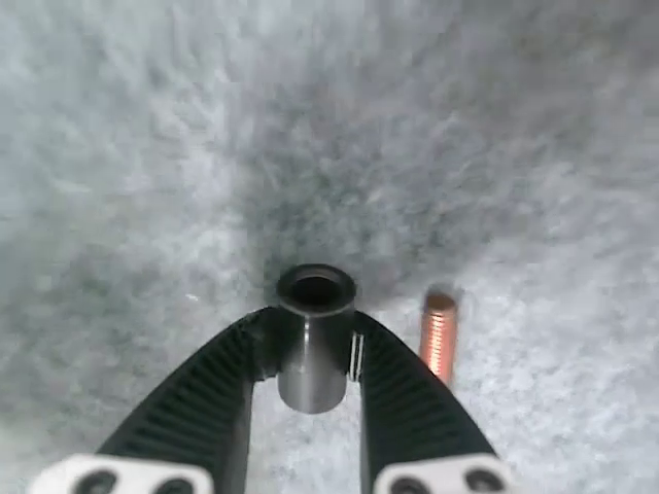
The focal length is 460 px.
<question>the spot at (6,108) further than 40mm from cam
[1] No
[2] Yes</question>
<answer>2</answer>
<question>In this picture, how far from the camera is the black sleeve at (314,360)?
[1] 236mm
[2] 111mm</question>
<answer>2</answer>
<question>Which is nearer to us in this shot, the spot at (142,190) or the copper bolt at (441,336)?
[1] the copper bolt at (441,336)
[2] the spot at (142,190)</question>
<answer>2</answer>
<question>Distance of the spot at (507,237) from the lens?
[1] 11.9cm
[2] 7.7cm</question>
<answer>1</answer>
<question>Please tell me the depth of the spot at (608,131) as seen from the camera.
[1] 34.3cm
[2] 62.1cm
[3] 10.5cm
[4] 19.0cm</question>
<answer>3</answer>
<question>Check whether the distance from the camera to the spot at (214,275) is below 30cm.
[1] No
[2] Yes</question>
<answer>2</answer>
